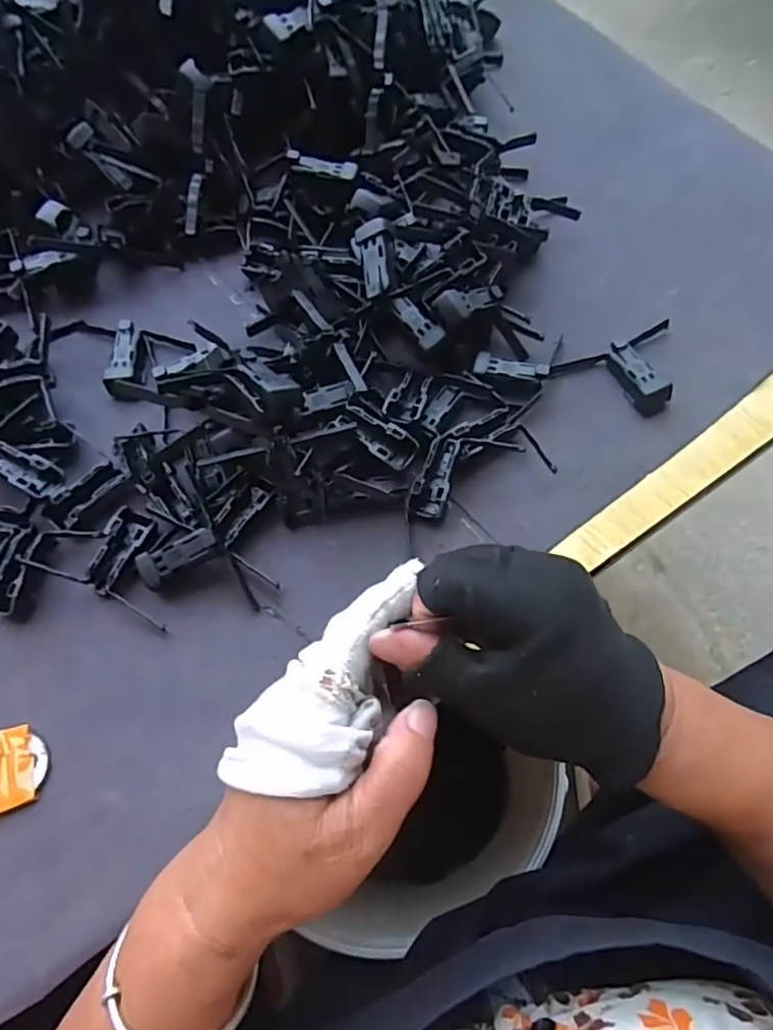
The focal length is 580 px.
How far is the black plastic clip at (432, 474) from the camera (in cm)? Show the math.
Edge pixels: (444, 435), (424, 519)
Real size ≈ 4.9 cm
Size in the image = √((444 − 424)² + (519 − 435)²) = 86 px
Depth = focal length × real size / size in the image = 580 × 4.9 / 86 = 33.0 cm
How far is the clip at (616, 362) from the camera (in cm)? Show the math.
Edge pixels: (550, 374), (668, 327)
Real size ≈ 7.9 cm
Size in the image = √((668 − 550)² + (374 − 327)²) = 127 px
Depth = focal length × real size / size in the image = 580 × 7.9 / 127 = 36.1 cm
